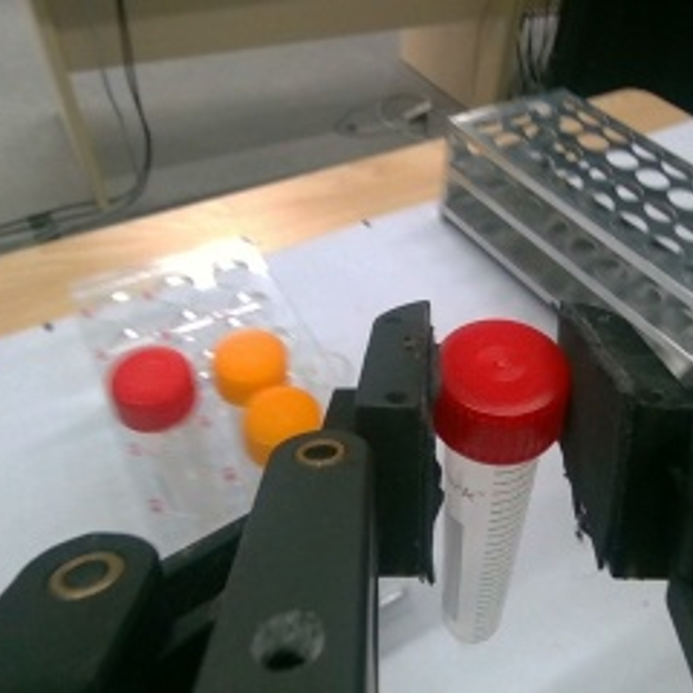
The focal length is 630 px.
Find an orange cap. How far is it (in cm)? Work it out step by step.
Position in the image: (249, 353)
Edges: (216, 379), (282, 343)
Size in pixels = sqrt((282 - 216)^2 + (379 - 343)^2) = 75 px
Physical size ≈ 2.0 cm
Depth = focal length * physical size / size in pixels = 630 * 2.0 / 75 = 16.8 cm
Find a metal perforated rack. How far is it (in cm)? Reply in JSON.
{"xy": [619, 229], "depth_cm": 32.4}
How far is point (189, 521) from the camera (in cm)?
19.3
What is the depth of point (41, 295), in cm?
38.0
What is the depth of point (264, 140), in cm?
184.2
